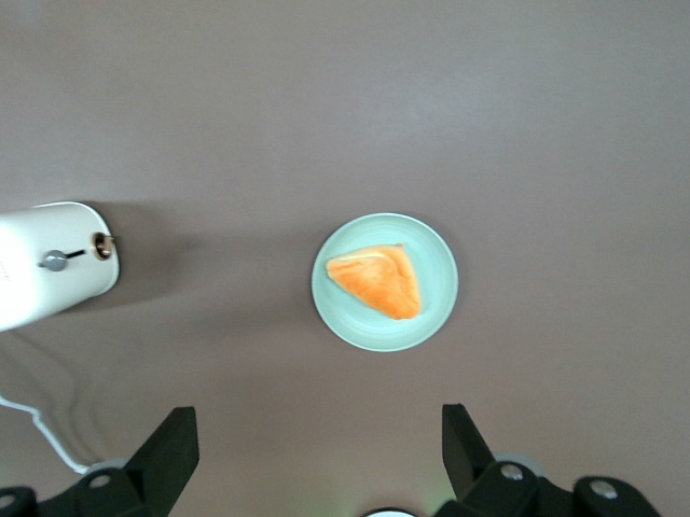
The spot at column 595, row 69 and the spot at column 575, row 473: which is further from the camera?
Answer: spot at column 575, row 473
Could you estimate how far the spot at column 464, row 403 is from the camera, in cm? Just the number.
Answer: 63.4
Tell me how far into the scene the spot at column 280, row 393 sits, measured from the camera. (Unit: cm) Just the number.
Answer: 63.9
